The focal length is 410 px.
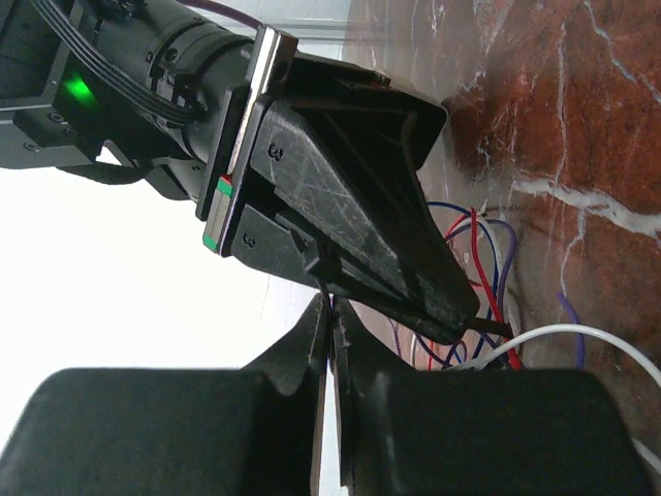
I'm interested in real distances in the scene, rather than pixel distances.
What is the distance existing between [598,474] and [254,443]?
0.026 m

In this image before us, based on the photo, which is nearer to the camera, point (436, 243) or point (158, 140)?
point (436, 243)

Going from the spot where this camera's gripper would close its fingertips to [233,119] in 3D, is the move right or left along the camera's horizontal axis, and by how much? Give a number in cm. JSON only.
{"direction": "left", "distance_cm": 2.7}

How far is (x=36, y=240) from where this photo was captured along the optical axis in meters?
0.651

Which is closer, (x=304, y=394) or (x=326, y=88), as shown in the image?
(x=304, y=394)

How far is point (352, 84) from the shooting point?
0.530 ft

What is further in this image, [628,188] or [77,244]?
[77,244]

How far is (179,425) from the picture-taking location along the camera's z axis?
31 mm

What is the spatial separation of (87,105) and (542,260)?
0.202 metres

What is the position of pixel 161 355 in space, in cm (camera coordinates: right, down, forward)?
(-28.0, 17.5, 66.1)

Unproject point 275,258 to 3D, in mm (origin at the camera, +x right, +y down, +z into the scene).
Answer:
(-19, 3, 136)

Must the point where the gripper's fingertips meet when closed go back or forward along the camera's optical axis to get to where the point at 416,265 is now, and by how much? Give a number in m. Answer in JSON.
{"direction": "back", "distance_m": 0.041}

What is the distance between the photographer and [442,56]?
23.0cm

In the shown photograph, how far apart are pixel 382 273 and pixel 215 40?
0.120 m

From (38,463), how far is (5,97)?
0.637ft

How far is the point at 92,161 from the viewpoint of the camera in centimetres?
19.0

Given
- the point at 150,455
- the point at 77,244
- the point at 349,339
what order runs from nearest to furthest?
the point at 150,455, the point at 349,339, the point at 77,244

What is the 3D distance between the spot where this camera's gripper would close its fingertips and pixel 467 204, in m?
0.099

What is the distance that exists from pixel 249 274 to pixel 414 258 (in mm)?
605

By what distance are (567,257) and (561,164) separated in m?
0.030

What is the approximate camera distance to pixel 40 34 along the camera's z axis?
0.576 ft

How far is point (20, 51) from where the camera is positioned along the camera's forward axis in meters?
0.169

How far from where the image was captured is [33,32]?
17.4 centimetres

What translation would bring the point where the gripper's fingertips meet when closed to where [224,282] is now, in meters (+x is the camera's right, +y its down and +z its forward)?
(-0.176, 0.039, 0.536)

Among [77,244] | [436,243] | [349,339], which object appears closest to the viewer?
[349,339]

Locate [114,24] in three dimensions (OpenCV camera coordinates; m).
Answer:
(-0.096, -0.099, 0.177)

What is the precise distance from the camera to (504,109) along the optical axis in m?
0.164
